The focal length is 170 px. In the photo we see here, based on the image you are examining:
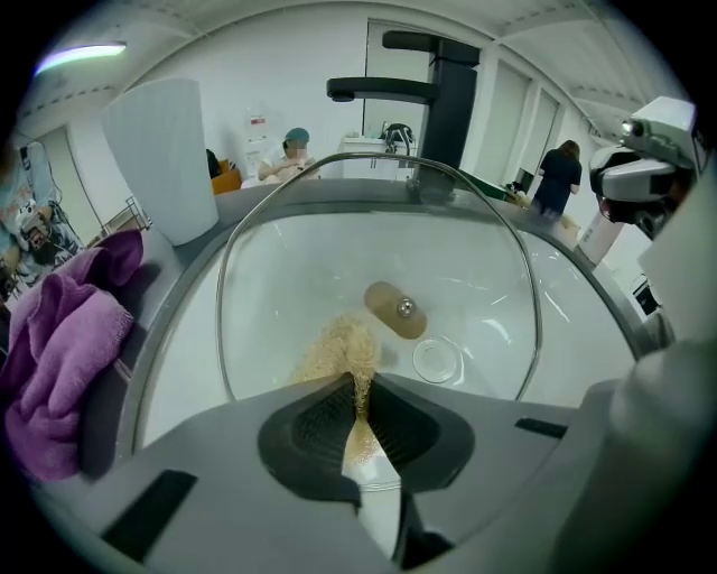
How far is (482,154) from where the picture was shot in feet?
6.243

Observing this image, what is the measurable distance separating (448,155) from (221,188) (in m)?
2.702

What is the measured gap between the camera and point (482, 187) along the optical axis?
1724 millimetres

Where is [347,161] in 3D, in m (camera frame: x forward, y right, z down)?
(1.674, -0.121, -1.480)

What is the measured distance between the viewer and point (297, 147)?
1.230 metres

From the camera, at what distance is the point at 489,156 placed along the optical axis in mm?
1910

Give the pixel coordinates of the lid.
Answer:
(481, 264)

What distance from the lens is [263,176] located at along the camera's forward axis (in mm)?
1228

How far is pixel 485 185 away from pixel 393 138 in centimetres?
134.1

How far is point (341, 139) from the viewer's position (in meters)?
1.805

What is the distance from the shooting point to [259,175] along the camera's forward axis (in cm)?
122.1

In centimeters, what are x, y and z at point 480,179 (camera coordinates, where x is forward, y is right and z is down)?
(162.7, 152.5, -138.6)

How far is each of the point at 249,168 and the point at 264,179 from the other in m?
0.921

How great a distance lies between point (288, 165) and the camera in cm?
128.2
